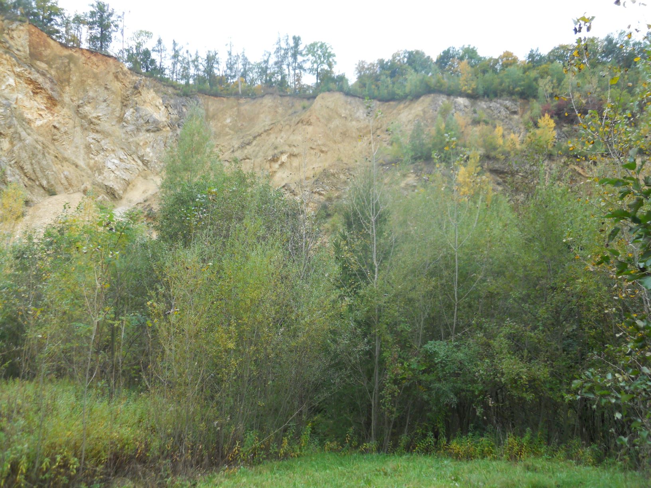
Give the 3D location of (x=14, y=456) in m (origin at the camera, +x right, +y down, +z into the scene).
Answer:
(-4.21, 2.88, 6.31)

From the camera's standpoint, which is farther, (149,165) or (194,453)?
(149,165)

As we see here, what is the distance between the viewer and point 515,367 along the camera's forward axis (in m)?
10.5

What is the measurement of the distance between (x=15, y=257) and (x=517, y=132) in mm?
34099

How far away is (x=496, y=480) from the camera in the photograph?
7.76 metres

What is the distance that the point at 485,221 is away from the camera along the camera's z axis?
1605 centimetres

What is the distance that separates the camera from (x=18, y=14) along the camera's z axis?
33.3 m

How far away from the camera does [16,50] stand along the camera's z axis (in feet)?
104

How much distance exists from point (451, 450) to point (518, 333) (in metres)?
3.31

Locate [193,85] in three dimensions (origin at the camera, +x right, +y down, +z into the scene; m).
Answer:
(-12.38, -14.89, 43.69)

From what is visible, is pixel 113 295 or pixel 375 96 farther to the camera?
pixel 375 96

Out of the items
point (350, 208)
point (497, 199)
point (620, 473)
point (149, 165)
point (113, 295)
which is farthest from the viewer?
point (149, 165)

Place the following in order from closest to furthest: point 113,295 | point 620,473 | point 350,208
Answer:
point 620,473, point 113,295, point 350,208

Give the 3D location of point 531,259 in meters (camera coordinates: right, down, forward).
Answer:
(5.28, 0.39, 11.97)

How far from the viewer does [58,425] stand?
7.20 metres

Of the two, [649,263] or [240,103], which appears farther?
[240,103]

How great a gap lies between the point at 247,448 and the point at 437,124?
94.6 feet

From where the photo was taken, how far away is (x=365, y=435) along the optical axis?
13.3 m

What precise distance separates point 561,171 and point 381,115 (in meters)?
6.47

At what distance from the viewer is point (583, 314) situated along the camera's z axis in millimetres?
10805

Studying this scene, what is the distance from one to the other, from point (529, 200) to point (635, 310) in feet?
16.6

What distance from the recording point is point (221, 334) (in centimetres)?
947

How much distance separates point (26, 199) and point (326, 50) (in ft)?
98.1
